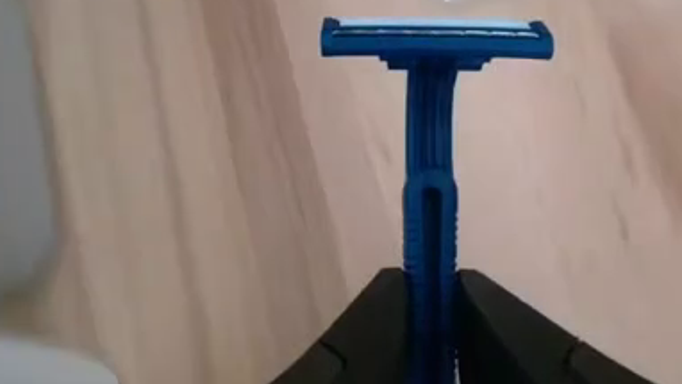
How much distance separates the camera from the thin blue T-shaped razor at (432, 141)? The thin blue T-shaped razor at (432, 141) has a depth from the camera of 0.104 meters.
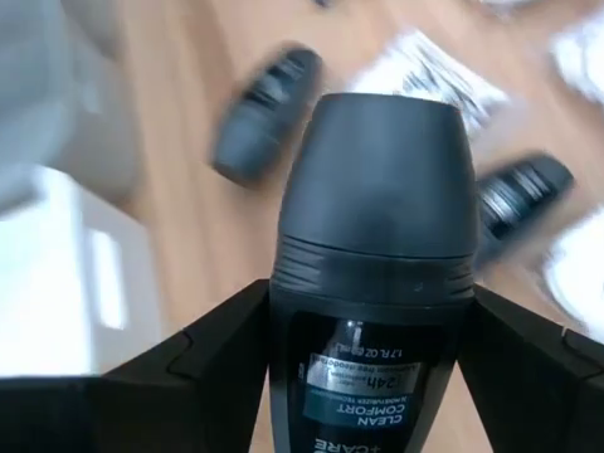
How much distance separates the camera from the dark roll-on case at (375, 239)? The dark roll-on case at (375, 239) has a depth from the camera of 0.078 meters.
